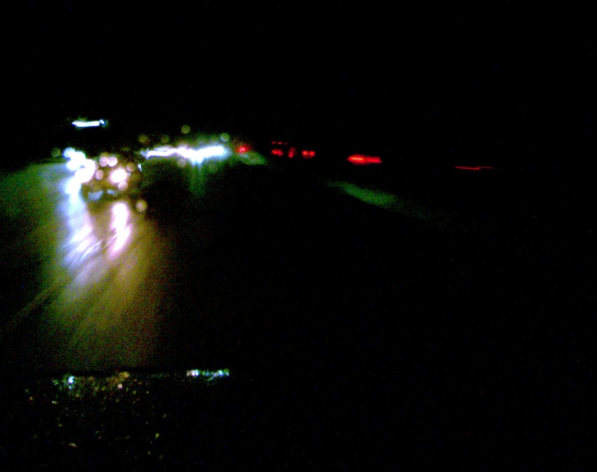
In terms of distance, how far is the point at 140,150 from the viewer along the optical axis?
35.3 meters

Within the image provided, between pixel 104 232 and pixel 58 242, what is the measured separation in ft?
3.47

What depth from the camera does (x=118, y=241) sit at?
7487mm

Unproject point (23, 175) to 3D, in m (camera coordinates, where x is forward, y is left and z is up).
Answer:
(25.81, 18.28, 3.69)

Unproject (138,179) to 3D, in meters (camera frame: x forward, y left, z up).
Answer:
(15.38, 5.95, 1.99)

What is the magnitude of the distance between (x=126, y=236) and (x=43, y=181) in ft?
54.7

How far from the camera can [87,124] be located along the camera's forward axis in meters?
24.3

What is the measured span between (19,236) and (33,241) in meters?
0.67

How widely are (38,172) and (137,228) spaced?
2476 centimetres

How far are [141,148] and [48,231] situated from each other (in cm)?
2951

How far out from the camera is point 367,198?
9.42 meters

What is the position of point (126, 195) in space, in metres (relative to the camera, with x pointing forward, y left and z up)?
(13.66, 5.71, 1.23)

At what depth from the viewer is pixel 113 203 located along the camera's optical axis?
13.1 m

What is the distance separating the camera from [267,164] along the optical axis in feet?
84.4

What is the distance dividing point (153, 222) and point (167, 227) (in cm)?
89

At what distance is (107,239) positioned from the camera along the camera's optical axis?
7633mm

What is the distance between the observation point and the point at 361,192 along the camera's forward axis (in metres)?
9.63

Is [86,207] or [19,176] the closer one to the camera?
[86,207]

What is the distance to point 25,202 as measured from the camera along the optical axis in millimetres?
12776
